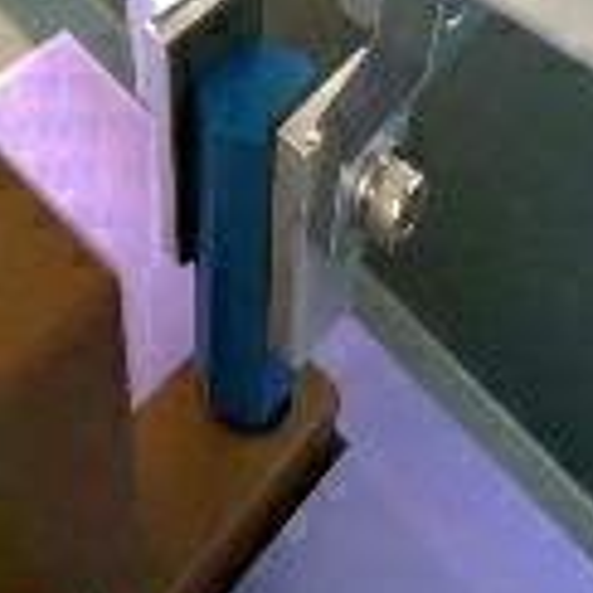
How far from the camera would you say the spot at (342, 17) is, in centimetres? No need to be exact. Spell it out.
Twenty-six centimetres.

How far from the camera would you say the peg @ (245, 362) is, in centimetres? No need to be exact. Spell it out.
Fifteen centimetres.

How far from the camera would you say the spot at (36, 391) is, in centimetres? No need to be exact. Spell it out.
Eight centimetres.

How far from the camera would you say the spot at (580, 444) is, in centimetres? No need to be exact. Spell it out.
Twenty-five centimetres.

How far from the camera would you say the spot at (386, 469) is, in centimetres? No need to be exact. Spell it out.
Eighteen centimetres.

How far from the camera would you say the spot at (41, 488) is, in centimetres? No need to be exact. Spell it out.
Eight centimetres.

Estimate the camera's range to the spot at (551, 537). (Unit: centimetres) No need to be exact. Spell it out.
Eighteen centimetres.

